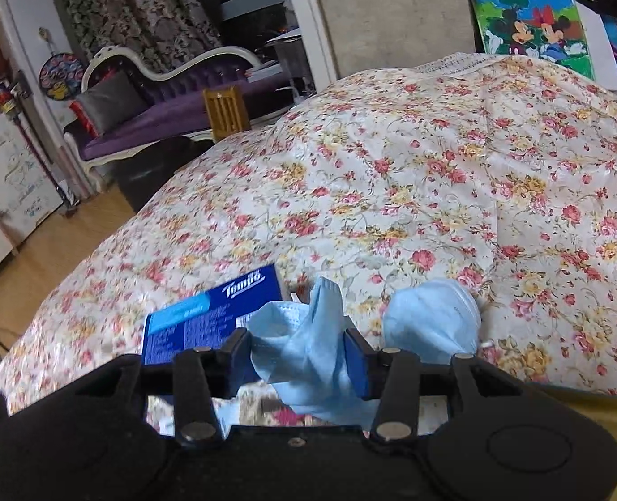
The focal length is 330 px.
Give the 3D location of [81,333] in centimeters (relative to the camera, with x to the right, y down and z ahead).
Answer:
(-33.7, 12.2, 40.1)

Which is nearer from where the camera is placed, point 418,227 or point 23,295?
point 418,227

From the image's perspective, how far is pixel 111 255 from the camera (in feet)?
1.820

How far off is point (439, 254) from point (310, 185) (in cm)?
25.1

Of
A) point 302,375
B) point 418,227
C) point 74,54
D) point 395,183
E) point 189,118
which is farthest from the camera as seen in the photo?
point 74,54

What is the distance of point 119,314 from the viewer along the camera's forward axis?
16.42 inches

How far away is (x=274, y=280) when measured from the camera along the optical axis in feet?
1.015

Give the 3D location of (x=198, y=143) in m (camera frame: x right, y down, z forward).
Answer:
(-0.486, -0.476, 1.373)

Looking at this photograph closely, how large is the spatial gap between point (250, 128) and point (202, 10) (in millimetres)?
1018

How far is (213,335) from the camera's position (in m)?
0.277

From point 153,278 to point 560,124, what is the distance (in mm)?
645

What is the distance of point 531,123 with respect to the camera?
38.4cm

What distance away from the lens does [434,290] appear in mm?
252

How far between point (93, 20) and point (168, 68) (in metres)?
0.801

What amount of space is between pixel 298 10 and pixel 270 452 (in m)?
0.845

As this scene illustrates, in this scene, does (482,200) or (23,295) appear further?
(23,295)

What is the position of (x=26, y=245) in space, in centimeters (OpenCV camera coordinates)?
(-214.5, -4.4, 186.7)

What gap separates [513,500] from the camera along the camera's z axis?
0.033 meters

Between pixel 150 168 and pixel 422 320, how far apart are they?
1.260 metres

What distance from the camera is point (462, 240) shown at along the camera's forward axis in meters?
0.354

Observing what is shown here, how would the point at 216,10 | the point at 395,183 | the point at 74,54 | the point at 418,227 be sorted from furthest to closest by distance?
1. the point at 74,54
2. the point at 216,10
3. the point at 395,183
4. the point at 418,227

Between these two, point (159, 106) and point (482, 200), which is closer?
point (482, 200)

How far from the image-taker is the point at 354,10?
60.2 cm
